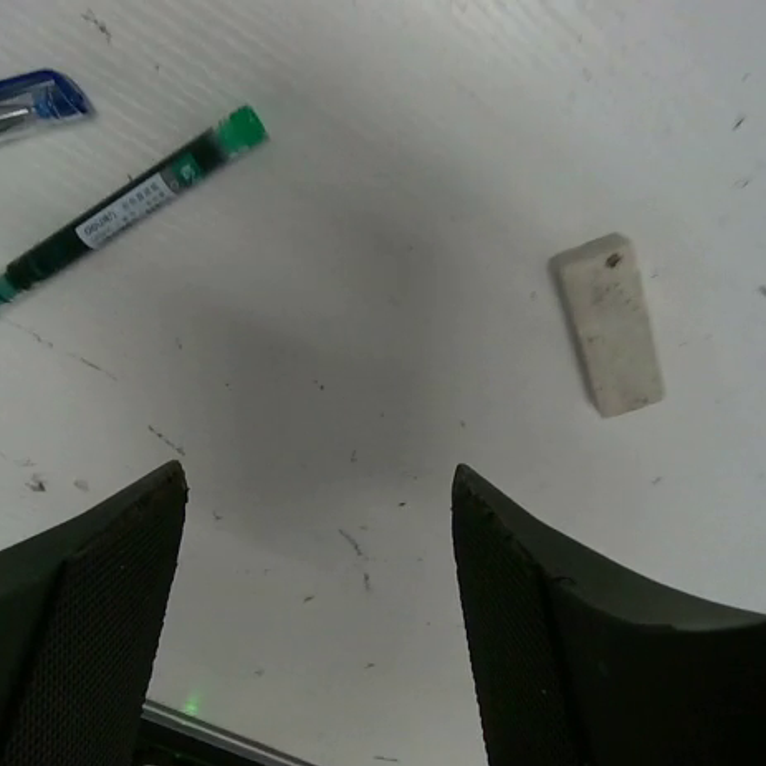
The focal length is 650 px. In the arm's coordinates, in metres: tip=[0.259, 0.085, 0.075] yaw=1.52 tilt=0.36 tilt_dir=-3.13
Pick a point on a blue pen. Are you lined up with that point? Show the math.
Blue pen: at (10, 108)
Spot straight below the gripper: (330, 354)
Error right in the picture ≈ -0.081 m
Error up in the picture ≈ 0.072 m
Picture right, in the arm's axes = (cos(yaw), sin(yaw)) = (cos(1.52), sin(1.52)) = (0.051, 0.999)
Picture up, in the arm's axes = (-sin(yaw), cos(yaw)) = (-0.999, 0.051)
Move = error right × picture right + error up × picture up = -0.081 × (0.051, 0.999) + 0.072 × (-0.999, 0.051) = (-0.076, -0.077) m
Goal = tip + move = (0.259, 0.085) + (-0.076, -0.077) = (0.183, 0.008) m
Distance to move = √((-0.076)² + (-0.077)²) = 0.108 m
Lined up (within 0.02 m)? 0.108 ≥ 0.02, so no
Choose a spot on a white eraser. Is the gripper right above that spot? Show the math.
White eraser: at (599, 280)
Spot straight below the gripper: (330, 354)
Error right in the picture ≈ 0.076 m
Error up in the picture ≈ 0.031 m
Picture right, in the arm's axes = (cos(yaw), sin(yaw)) = (cos(1.52), sin(1.52)) = (0.051, 0.999)
Picture up, in the arm's axes = (-sin(yaw), cos(yaw)) = (-0.999, 0.051)
Move = error right × picture right + error up × picture up = 0.076 × (0.051, 0.999) + 0.031 × (-0.999, 0.051) = (-0.027, 0.078) m
Goal = tip + move = (0.259, 0.085) + (-0.027, 0.078) = (0.232, 0.163) m
Distance to move = √((-0.027)² + 0.078²) = 0.083 m
Lined up (within 0.02 m)? 0.083 ≥ 0.02, so no
